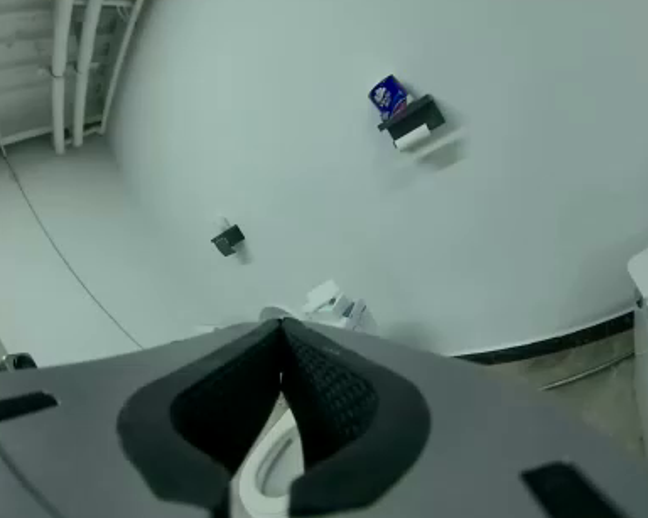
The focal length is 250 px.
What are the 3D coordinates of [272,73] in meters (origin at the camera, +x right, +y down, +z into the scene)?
(-0.182, -0.697, 0.782)

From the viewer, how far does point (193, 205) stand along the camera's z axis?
147.4 centimetres

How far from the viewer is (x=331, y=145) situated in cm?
86.5

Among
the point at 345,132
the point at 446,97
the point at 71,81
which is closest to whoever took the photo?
the point at 446,97

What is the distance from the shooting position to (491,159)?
26.19 inches

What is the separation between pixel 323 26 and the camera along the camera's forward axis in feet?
2.018

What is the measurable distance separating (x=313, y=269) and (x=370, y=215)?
1.428 feet

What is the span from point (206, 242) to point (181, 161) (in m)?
0.568

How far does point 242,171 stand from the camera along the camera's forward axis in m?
1.125

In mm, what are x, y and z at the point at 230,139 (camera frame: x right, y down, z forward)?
(-439, -555, 1052)

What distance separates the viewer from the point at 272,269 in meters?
1.413

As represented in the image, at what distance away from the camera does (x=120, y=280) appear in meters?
1.740

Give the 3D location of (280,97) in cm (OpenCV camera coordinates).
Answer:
(-15.4, -61.2, 82.9)

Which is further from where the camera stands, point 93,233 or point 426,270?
point 93,233

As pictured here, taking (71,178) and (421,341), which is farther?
(71,178)

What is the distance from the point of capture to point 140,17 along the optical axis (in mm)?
832

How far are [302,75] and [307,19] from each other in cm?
20.0

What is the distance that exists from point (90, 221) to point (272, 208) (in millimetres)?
1725

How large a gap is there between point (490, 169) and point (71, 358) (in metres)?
2.634

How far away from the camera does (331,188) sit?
0.966 metres

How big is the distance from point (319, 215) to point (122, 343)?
74.17 inches

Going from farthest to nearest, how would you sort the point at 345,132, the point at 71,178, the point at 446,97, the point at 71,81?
the point at 71,178
the point at 71,81
the point at 345,132
the point at 446,97

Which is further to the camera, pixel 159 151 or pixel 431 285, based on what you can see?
pixel 159 151
